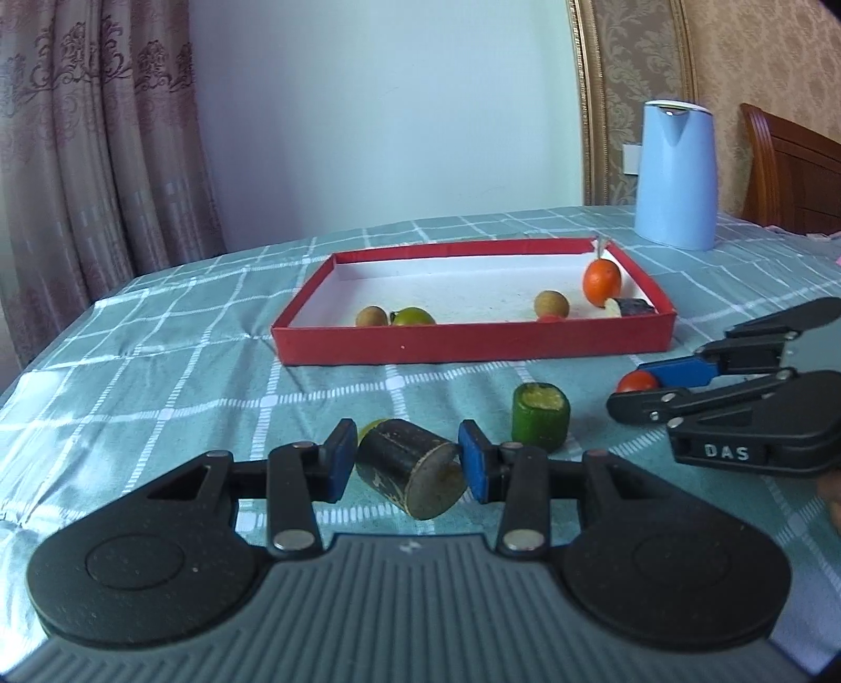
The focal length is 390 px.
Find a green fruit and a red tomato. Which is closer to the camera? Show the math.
Green fruit: pixel (410, 316), depth ~ 29.1 cm
Red tomato: pixel (637, 380), depth ~ 20.0 cm
Depths: 20.0 < 29.1
Answer: red tomato
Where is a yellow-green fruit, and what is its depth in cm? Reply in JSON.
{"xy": [550, 302], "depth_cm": 31.1}
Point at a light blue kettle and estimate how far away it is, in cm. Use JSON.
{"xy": [678, 174], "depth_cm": 45.0}
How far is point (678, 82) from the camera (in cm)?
78.4
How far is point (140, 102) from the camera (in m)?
0.838
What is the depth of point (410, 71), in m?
0.992
